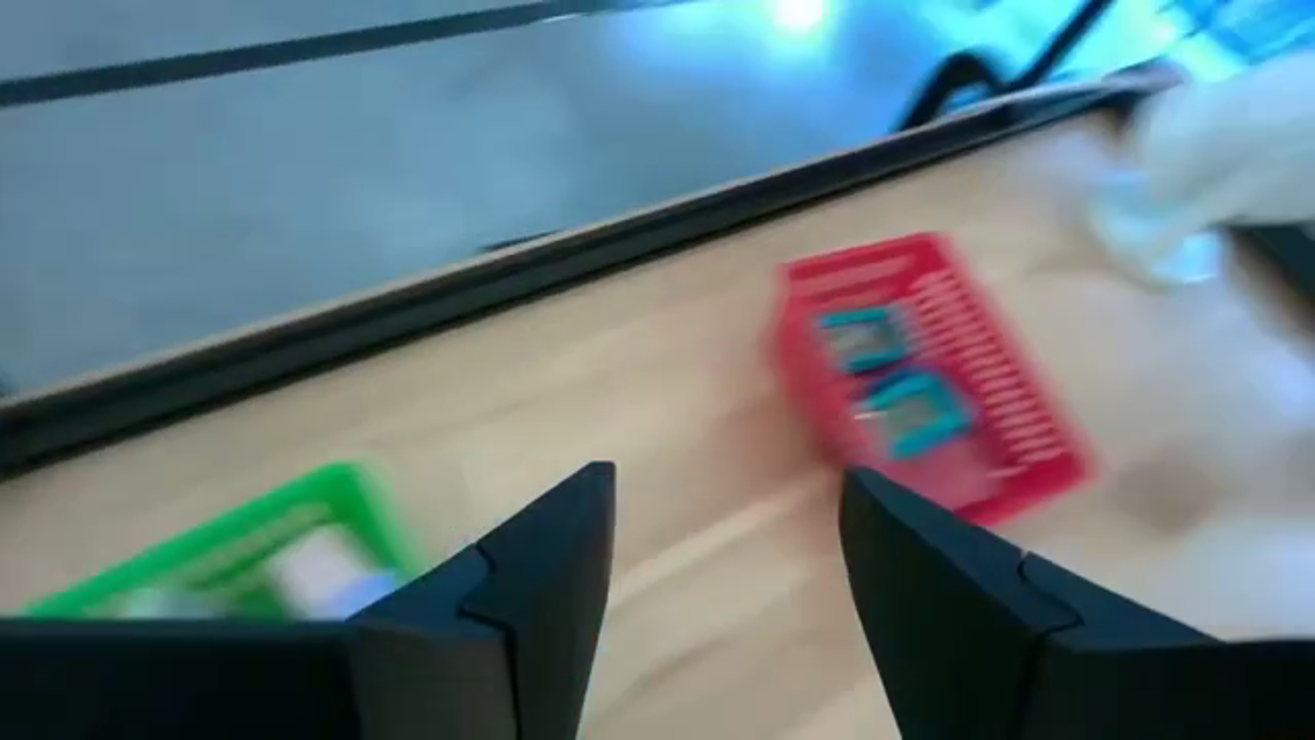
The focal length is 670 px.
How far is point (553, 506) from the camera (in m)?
0.087
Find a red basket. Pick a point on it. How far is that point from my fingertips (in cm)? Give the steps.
Where the fingertips would meet: pixel (725, 493), depth ~ 11.0 cm
Red basket: pixel (1020, 459), depth ~ 34.4 cm
Ahead = object depth - fingertip depth = 34.4 - 11.0 = 23.4 cm
Right of the fingertips ~ 17.5 cm
Down from the fingertips ~ 2.4 cm
Distance = sqrt(ahead**2 + right**2 + down**2) = sqrt(23.4**2 + 17.5**2 + 2.4**2) = 29.3 cm
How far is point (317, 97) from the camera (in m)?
1.439
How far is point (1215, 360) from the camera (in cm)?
46.9
